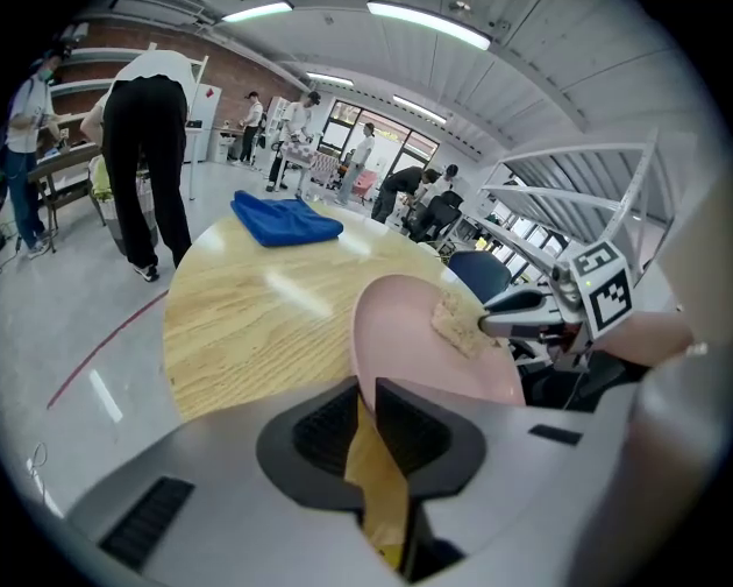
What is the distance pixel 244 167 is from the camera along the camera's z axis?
115.31 inches

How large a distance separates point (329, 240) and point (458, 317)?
23.0cm

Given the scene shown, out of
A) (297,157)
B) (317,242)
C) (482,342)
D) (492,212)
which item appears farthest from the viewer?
(492,212)

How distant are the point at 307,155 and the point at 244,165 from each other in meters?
2.379

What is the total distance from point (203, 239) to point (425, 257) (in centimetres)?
47.3

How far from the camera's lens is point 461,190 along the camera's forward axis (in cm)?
417.1

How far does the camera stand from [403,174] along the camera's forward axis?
7.911 ft

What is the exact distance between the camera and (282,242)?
0.708ft

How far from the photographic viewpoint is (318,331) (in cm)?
15.6

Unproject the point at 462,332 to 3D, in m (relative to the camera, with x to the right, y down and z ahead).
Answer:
(0.125, 0.051, 0.211)

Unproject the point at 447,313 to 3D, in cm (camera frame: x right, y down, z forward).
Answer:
(10.5, 2.7, 21.8)

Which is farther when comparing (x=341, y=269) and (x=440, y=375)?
(x=341, y=269)

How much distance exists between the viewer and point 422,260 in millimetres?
440

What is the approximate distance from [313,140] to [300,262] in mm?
2965

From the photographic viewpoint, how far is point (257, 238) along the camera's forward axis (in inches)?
7.84

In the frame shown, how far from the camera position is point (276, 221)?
23.1cm

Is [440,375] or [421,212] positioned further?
[421,212]
